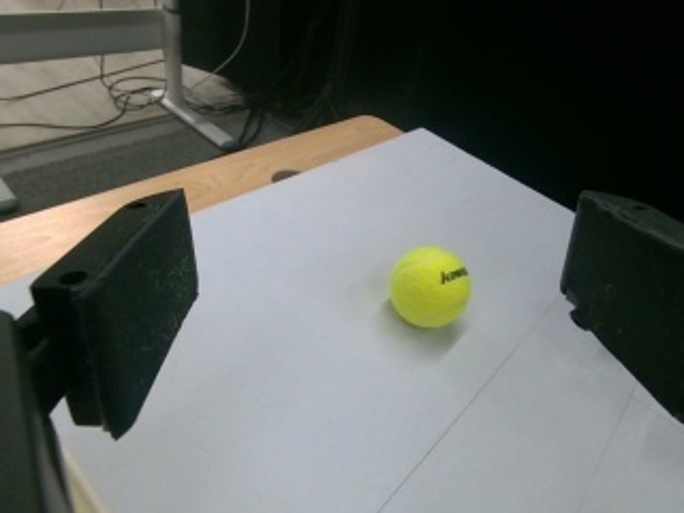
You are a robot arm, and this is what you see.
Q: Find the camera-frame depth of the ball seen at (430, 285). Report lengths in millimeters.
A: It's 353mm away.
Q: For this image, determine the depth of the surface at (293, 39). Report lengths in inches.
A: Around 69.7in.
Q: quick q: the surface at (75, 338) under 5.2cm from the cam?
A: no
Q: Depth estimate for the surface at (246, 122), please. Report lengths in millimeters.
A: 2026mm, roughly.
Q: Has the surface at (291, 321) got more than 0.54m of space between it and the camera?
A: no
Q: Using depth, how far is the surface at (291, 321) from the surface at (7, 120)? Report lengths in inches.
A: My estimate is 74.5in.
